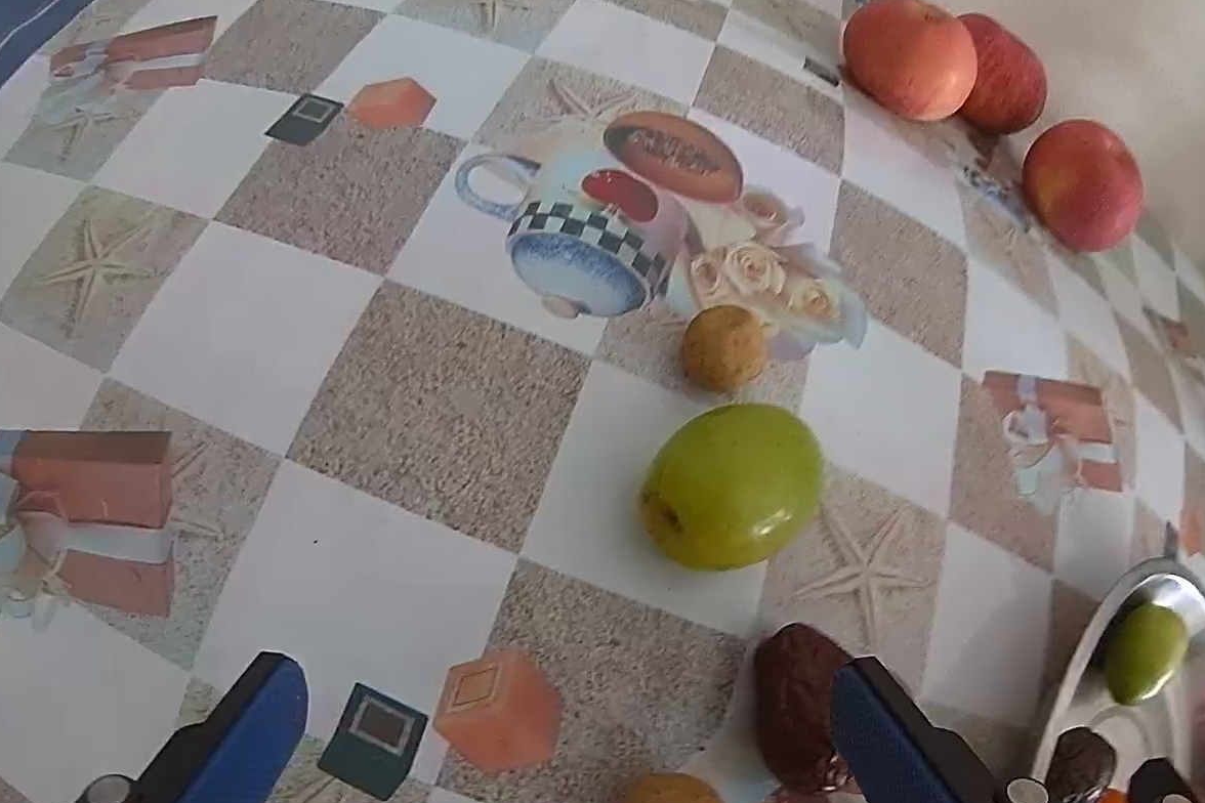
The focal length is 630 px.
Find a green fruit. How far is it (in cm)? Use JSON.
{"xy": [736, 479], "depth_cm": 13.4}
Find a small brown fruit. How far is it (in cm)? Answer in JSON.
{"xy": [724, 341], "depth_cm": 16.0}
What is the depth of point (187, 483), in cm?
14.3
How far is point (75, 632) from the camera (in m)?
0.124
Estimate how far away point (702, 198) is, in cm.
19.9
